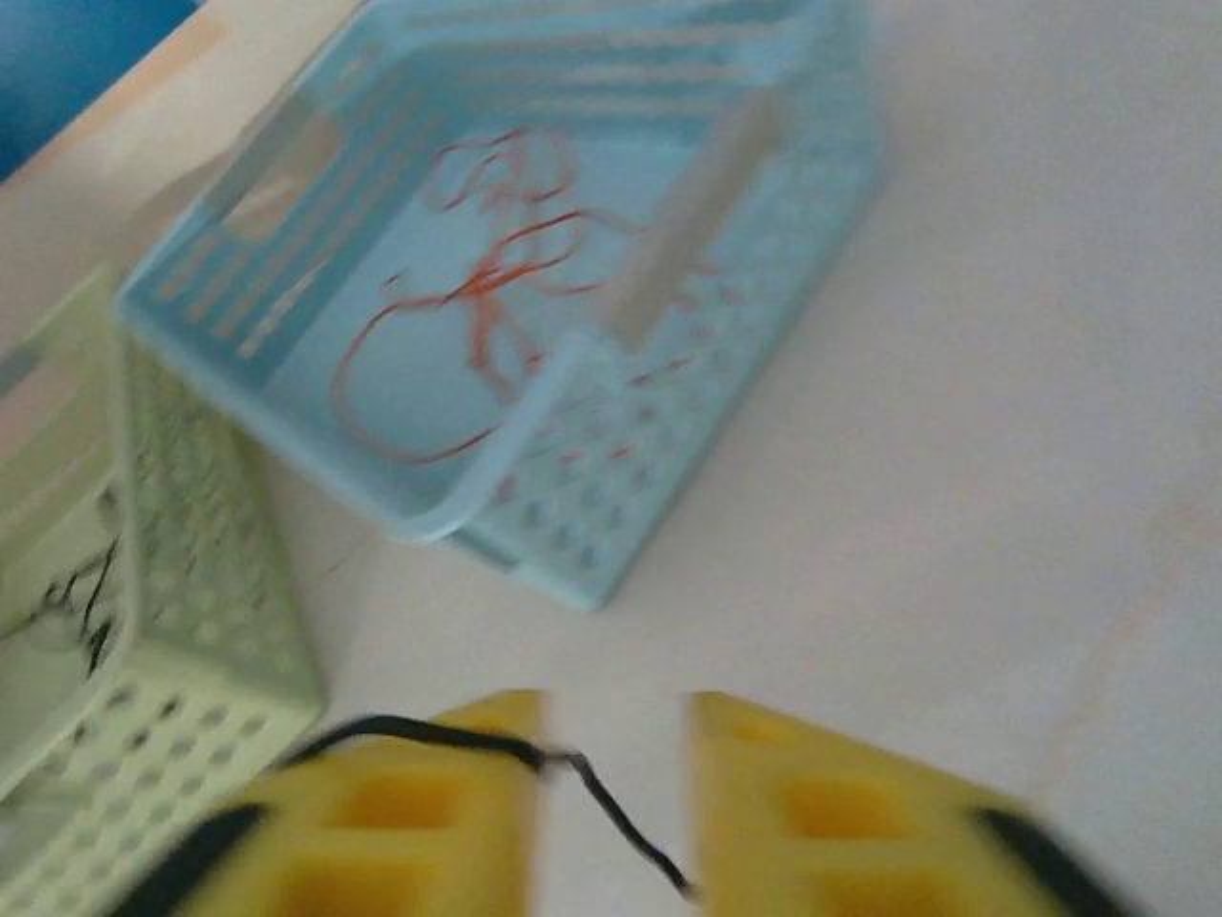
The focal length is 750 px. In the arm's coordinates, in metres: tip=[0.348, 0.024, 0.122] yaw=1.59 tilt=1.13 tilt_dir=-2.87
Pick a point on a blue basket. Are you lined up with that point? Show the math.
Blue basket: pixel (650, 459)
Spot straight below the gripper: (836, 839)
Error right in the image ≈ -0.032 m
Error up in the image ≈ 0.100 m
Image right, in the arm's axes = (cos(yaw), sin(yaw)) = (cos(1.59), sin(1.59)) = (-0.019, 1.000)
Image up, in the arm's axes = (-sin(yaw), cos(yaw)) = (-1.000, -0.019)
Move = error right · image right + error up · image up = -0.032 · (-0.019, 1.000) + 0.100 · (-1.000, -0.019) = (-0.099, -0.034) m
Goal = tip + move = (0.348, 0.024) + (-0.099, -0.034) = (0.249, -0.010) m
Distance to move = √((-0.099)² + (-0.034)²) = 0.105 m
Lined up (within 0.02 m)? 0.105 ≥ 0.02, so no
